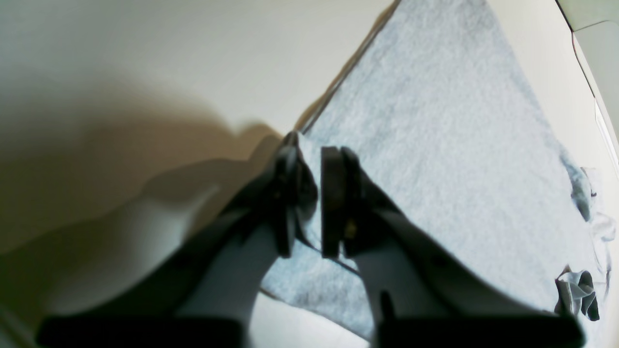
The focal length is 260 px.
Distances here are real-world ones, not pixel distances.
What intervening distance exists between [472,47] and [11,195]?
35.6 cm

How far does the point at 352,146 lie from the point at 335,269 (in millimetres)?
81

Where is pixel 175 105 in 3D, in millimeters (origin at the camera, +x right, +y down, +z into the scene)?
(-70, -36, 132)

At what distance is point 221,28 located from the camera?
0.148 metres

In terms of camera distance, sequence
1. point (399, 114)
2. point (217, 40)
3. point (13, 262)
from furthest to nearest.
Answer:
point (399, 114) → point (217, 40) → point (13, 262)

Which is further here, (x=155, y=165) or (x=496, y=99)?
(x=496, y=99)

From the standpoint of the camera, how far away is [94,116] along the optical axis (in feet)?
0.376

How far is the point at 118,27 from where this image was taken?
0.123m

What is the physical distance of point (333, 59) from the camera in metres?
0.184

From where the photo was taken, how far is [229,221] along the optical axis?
7.5 centimetres

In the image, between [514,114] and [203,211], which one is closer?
[203,211]

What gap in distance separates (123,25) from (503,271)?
33.7 cm

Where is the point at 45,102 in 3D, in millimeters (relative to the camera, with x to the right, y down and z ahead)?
(-112, -31, 107)

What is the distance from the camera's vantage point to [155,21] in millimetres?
132

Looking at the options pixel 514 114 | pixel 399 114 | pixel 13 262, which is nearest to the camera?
pixel 13 262

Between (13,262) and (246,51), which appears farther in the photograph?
(246,51)

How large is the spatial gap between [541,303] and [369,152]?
26.4 cm

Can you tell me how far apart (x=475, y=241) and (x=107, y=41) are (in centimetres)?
29.0

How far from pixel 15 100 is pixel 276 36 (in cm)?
12.8

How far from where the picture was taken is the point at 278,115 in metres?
0.158

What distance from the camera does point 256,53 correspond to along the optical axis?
0.513 ft

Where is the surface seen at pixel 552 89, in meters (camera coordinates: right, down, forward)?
(0.328, -0.121, 0.357)

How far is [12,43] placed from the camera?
0.339ft
